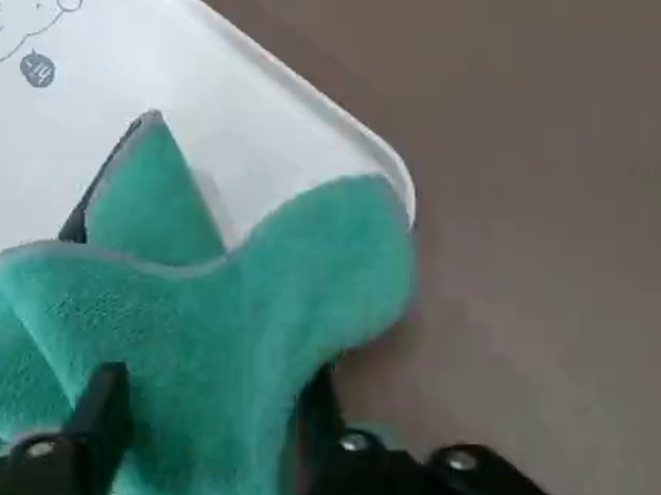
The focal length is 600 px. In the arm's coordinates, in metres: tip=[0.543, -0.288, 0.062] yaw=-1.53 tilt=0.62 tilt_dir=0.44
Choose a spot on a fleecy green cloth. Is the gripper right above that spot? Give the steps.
Fleecy green cloth: at (169, 330)
Spot straight below the gripper: (216, 385)
Gap right in the image ≈ -0.010 m
Gap up in the image ≈ 0.013 m
Image right, in the arm's axes = (cos(yaw), sin(yaw)) = (cos(-1.53), sin(-1.53)) = (0.041, -0.999)
Image up, in the arm's axes = (-sin(yaw), cos(yaw)) = (0.999, 0.041)
Move = gap right × image right + gap up × image up = -0.010 × (0.041, -0.999) + 0.013 × (0.999, 0.041) = (0.013, 0.011) m
Goal = tip + move = (0.543, -0.288) + (0.013, 0.011) = (0.556, -0.277) m
Length of the move = √(0.013² + 0.011²) = 0.017 m
Lined up (within 0.02 m)? 0.017 < 0.02, so yes
